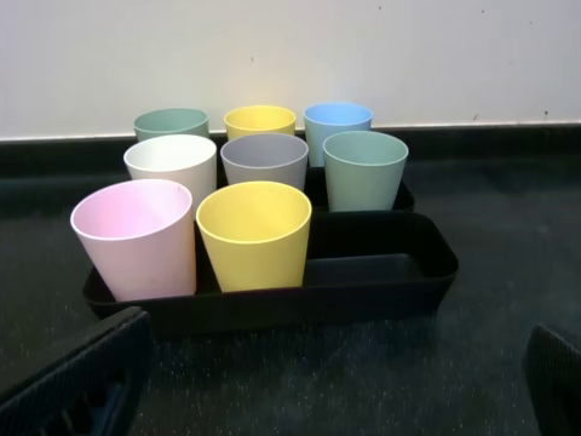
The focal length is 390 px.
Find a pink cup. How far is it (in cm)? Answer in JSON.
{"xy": [137, 237], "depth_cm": 23.6}
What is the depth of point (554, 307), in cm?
30.7
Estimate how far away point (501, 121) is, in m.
0.530
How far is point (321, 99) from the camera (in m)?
0.482
